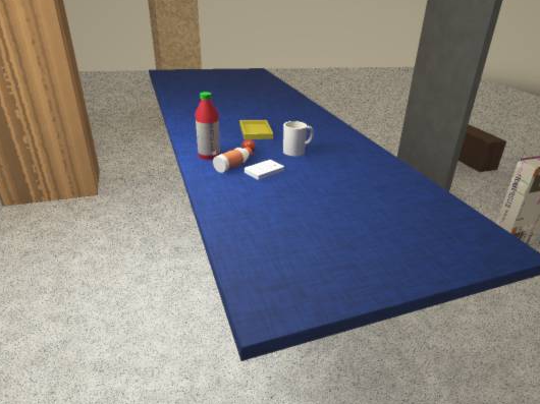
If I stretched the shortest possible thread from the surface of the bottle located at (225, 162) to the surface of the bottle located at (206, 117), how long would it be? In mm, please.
48
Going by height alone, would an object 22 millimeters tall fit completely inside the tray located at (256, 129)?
No.
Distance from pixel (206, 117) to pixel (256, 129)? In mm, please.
324
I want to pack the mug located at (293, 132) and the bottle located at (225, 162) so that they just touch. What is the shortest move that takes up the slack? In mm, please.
115
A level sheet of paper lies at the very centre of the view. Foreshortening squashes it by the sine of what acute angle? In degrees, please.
29
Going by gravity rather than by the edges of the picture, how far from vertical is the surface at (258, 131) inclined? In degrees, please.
86
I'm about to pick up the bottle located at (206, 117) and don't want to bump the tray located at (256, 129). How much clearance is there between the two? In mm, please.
144
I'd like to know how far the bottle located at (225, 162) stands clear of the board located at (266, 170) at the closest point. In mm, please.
30
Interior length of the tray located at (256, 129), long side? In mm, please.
141
